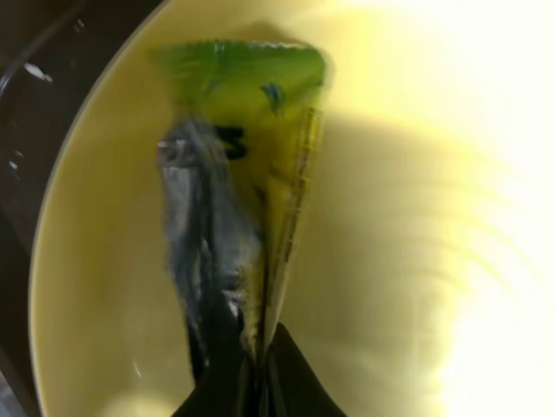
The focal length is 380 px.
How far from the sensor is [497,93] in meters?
0.087

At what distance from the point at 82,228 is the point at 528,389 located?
0.376 feet

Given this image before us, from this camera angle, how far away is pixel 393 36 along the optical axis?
0.283ft

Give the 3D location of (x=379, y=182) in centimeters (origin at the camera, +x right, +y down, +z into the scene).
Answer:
(2.5, -0.6, 9.4)

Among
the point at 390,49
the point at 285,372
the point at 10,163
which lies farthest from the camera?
the point at 10,163

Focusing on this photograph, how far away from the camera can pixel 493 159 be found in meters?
0.089

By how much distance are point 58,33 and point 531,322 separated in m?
0.146

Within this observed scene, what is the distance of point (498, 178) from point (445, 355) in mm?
44

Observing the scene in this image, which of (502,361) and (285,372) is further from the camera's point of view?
(502,361)

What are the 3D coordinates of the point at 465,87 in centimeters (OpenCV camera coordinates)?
(4.2, -2.7, 8.7)

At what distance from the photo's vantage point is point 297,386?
0.205 feet

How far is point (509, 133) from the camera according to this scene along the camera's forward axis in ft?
0.287

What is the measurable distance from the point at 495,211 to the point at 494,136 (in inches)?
0.68

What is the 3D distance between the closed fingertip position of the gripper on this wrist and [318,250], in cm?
2.9

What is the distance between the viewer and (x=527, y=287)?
0.294ft

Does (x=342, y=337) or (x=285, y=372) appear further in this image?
(x=342, y=337)

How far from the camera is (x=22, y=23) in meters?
0.107

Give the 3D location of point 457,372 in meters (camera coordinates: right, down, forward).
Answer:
(0.044, 0.040, 0.094)

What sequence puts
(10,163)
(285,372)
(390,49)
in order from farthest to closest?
(10,163) → (390,49) → (285,372)

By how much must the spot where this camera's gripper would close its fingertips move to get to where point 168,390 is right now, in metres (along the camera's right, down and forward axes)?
(-0.023, 0.016, 0.006)

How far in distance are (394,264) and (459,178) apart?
2.5 centimetres

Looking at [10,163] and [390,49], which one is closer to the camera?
[390,49]

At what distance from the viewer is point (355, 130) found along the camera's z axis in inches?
3.73

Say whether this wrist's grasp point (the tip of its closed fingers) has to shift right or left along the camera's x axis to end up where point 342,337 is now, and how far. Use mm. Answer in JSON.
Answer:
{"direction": "right", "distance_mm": 23}

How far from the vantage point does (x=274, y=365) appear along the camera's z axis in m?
0.070
